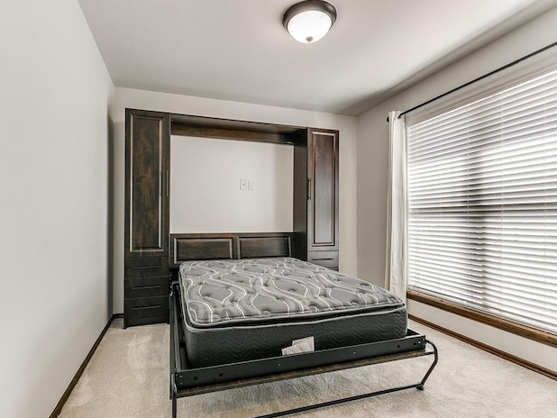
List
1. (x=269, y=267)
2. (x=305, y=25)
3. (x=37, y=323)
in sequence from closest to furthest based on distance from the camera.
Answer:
1. (x=37, y=323)
2. (x=305, y=25)
3. (x=269, y=267)

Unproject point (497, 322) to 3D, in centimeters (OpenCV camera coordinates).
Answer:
(173, 89, 253)

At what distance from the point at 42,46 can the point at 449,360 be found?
3213 mm

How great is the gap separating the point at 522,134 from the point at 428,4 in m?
1.18

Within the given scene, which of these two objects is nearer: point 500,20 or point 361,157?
point 500,20

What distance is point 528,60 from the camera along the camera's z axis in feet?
7.75

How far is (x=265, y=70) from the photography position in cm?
321

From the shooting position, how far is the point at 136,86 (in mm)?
3595

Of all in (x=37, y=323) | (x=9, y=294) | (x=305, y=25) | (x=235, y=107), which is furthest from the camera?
(x=235, y=107)

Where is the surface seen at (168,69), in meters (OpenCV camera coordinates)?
(-1.09, -1.38, 3.17)

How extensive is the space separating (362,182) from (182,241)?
2558mm

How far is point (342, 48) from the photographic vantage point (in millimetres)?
2770

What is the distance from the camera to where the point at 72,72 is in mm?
2061

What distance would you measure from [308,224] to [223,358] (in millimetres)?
2507

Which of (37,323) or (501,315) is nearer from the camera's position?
(37,323)

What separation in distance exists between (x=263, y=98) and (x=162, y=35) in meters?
1.59

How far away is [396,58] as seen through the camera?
295 centimetres

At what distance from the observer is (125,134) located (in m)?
3.18

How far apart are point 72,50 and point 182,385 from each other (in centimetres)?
212

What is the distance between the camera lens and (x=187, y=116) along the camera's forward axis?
11.4ft

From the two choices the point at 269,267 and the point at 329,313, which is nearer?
the point at 329,313

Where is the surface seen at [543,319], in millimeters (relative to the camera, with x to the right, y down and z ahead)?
(1858, 776, 2263)

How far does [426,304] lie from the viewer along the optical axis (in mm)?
3267
